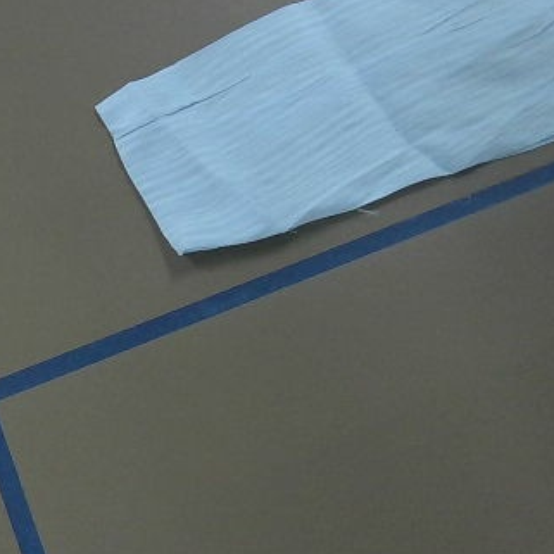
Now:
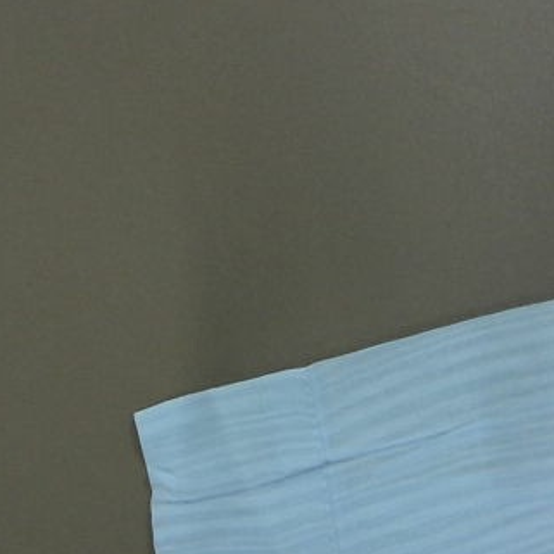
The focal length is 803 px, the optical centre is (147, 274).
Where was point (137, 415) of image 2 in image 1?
[96, 106]
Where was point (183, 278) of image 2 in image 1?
[102, 41]
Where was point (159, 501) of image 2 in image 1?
[117, 138]
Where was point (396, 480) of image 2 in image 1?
[230, 101]
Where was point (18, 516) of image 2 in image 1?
[50, 163]
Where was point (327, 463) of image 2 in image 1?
[195, 102]
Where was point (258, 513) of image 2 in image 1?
[167, 130]
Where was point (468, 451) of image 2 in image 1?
[261, 80]
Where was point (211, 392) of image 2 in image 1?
[130, 85]
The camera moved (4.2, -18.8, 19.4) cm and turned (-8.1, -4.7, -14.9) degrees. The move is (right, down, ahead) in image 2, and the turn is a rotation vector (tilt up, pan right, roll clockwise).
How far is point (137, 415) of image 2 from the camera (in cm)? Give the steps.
Match in image 1: (96, 106)
Lens distortion: small
Without the rotation = (96, 106) rotated by (8.1, 4.7, 14.9) degrees = (222, -15)
Parallax in y = -15 - 415 = -430 px
Pixels from centre = -15 - 274 = -289 px
Depth = (focal length * move down - pixels from centre * move ahead) / parallax = (803 * (-18.8) - (-289) * 19.4) / (-430) = (-15096.4 - (-5606.6)) / (-430) = -9489.8 / (-430) = 22.1 cm
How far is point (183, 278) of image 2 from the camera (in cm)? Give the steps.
Match in image 1: (102, 41)
Lens distortion: small
Without the rotation = (102, 41) rotated by (8.1, 4.7, 14.9) degrees = (247, -83)
Parallax in y = -83 - 278 = -361 px
Pixels from centre = -83 - 274 = -357 px
Depth = (focal length * move down - pixels from centre * move ahead) / parallax = (803 * (-18.8) - (-357) * 19.4) / (-361) = (-15096.4 - (-6925.8)) / (-361) = -8170.6 / (-361) = 22.6 cm
